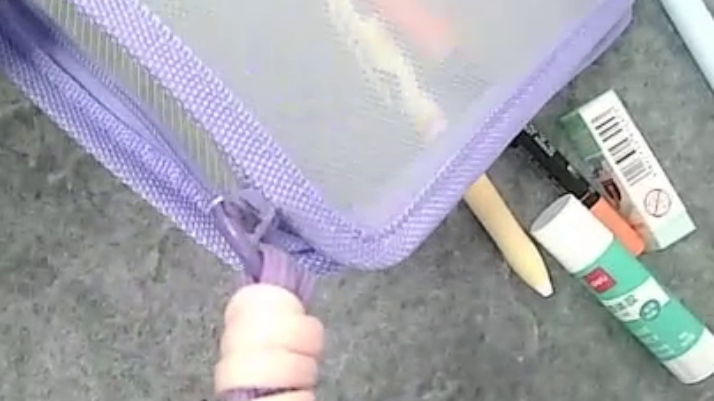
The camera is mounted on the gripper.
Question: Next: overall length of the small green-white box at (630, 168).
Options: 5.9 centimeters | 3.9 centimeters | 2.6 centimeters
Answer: 5.9 centimeters

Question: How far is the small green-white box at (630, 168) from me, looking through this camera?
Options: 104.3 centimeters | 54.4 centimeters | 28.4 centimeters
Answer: 28.4 centimeters

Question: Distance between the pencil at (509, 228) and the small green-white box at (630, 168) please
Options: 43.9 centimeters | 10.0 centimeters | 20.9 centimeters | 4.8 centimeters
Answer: 4.8 centimeters

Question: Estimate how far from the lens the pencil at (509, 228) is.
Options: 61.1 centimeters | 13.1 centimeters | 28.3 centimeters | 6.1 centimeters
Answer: 28.3 centimeters

